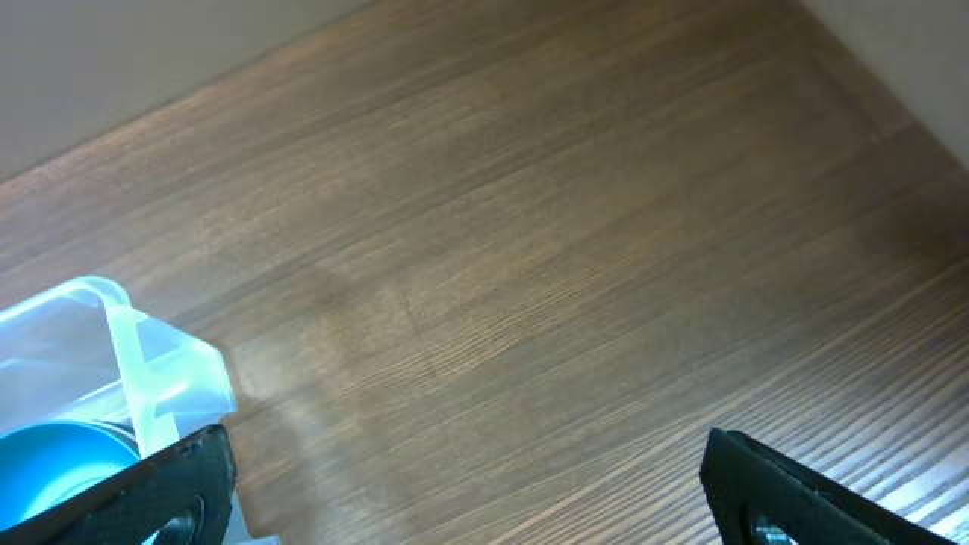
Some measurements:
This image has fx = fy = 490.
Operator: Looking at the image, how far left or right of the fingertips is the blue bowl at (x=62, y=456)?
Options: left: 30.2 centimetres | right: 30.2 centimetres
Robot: left: 30.2 centimetres
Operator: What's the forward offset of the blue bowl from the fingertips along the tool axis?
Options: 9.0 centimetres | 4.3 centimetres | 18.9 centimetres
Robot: 18.9 centimetres
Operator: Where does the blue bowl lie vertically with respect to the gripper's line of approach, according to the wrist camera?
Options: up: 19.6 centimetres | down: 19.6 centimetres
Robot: down: 19.6 centimetres
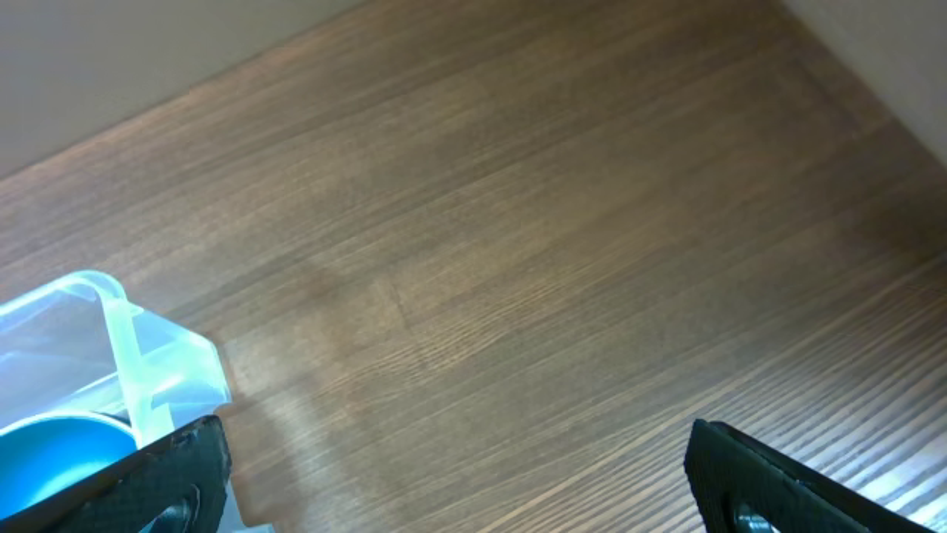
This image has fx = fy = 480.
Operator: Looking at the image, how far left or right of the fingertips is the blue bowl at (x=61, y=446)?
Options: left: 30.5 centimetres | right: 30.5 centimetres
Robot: left: 30.5 centimetres
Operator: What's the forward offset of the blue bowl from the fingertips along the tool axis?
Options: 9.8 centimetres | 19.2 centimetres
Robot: 19.2 centimetres
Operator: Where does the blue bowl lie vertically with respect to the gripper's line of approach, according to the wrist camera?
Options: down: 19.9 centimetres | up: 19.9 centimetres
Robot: down: 19.9 centimetres
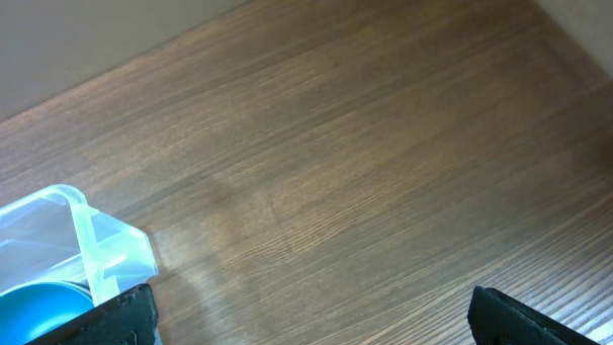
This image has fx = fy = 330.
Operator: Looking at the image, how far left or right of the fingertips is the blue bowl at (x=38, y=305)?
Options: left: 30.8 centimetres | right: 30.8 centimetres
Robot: left: 30.8 centimetres
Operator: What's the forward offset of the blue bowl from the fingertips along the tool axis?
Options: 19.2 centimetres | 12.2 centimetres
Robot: 19.2 centimetres
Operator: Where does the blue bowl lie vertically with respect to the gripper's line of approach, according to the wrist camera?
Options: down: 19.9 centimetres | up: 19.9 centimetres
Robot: down: 19.9 centimetres
